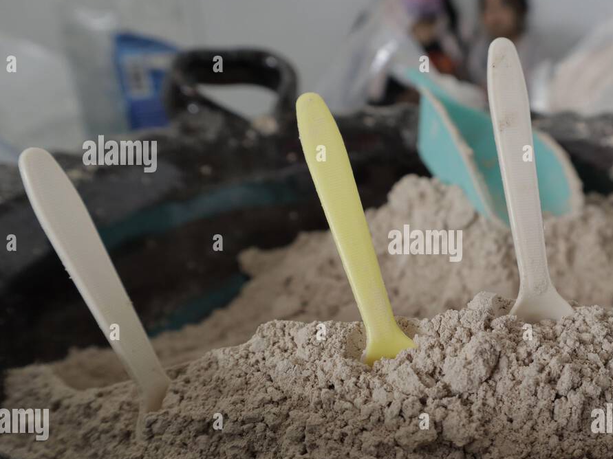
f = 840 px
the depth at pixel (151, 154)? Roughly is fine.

Pixel (151, 154) is at a depth of 40 cm.

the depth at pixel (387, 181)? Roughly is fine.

Pixel (387, 181) is at a depth of 43 cm.

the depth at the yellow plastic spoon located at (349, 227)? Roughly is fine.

The yellow plastic spoon located at (349, 227) is at a depth of 28 cm.

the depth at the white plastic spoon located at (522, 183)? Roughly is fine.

The white plastic spoon located at (522, 183) is at a depth of 29 cm.

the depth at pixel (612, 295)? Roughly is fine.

Pixel (612, 295) is at a depth of 37 cm.

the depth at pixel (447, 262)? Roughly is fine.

Pixel (447, 262) is at a depth of 38 cm.

